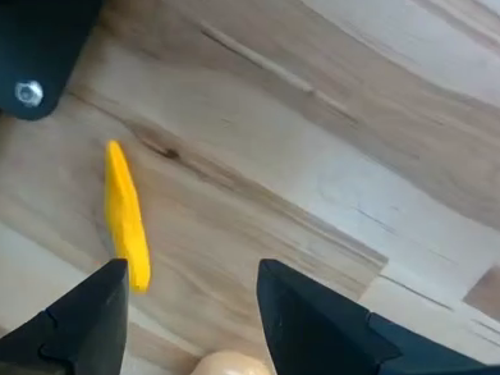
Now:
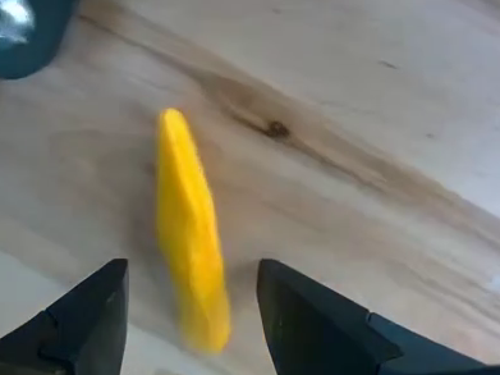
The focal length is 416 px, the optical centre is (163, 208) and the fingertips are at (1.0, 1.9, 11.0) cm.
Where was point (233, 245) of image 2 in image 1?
[147, 219]
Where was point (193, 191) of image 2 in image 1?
[125, 188]
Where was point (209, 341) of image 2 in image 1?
[135, 286]
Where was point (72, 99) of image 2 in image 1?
[58, 134]
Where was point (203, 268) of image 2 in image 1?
[132, 234]
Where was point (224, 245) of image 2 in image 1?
[143, 220]
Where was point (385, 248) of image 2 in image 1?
[238, 225]
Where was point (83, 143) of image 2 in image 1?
[63, 160]
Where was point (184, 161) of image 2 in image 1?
[120, 171]
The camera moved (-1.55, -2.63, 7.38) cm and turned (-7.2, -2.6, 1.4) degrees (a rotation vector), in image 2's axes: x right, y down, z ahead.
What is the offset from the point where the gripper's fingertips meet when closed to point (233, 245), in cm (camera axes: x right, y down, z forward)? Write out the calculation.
Match in image 1: (147, 219)
Lens distortion: small
With the camera's turn undone = (147, 219) rotated by (7.2, 2.6, -1.4) degrees = (166, 167)
Parallax in y = 167 - 245 = -78 px
Pixels from centre = 167 - 208 = -41 px
Depth = (focal length * move down - pixels from centre * move ahead) / parallax = (416 * (-2.63) - (-41) * 7.38) / (-78) = (-1094.08 - (-302.58)) / (-78) = -791.5 / (-78) = 10.1 cm
Right of the camera = (x - centre x) * depth / focal length = (233 - 163) * 10.1 / 416 = 1.7 cm
Down from the camera = (y - centre y) * depth / focal length = (245 - 208) * 10.1 / 416 = 0.9 cm
Offset = (right, down, depth) - fingertips = (1.7, 0.9, 10.1) - (1.0, 1.9, 11.0) = (0.7, -1.0, -0.9) cm
If I closed now, would that point be between the fingertips? maybe
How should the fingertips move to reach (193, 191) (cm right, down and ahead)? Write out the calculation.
Match in image 1: (125, 188)
Lens distortion: small
With the camera's turn undone = (125, 188) rotated by (7.2, 2.6, -1.4) degrees = (142, 136)
Parallax in y = 136 - 191 = -55 px
Pixels from centre = 136 - 208 = -72 px
Depth = (focal length * move down - pixels from centre * move ahead) / parallax = (416 * (-2.63) - (-72) * 7.38) / (-55) = (-1094.08 - (-531.36)) / (-55) = -562.72 / (-55) = 10.2 cm
Right of the camera = (x - centre x) * depth / focal length = (193 - 163) * 10.2 / 416 = 0.7 cm
Down from the camera = (y - centre y) * depth / focal length = (191 - 208) * 10.2 / 416 = -0.4 cm
Offset = (right, down, depth) - fingertips = (0.7, -0.4, 10.2) - (1.0, 1.9, 11.0) = (-0.3, -2.3, -0.8) cm
If I closed now, would that point be between the fingertips? no
